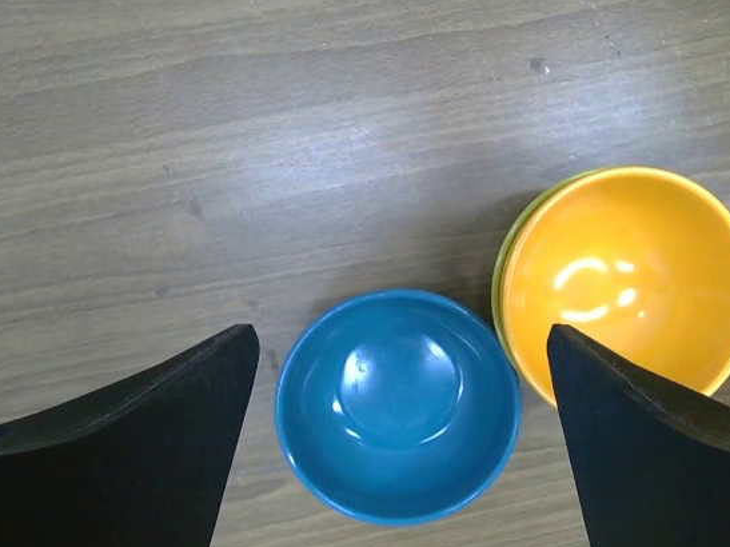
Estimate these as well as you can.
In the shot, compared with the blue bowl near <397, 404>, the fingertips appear higher.
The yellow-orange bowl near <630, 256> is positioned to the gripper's right.
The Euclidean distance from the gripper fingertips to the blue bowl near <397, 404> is 0.147 m.
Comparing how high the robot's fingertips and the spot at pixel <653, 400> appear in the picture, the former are higher.
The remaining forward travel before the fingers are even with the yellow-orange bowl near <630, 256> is 0.086 m.
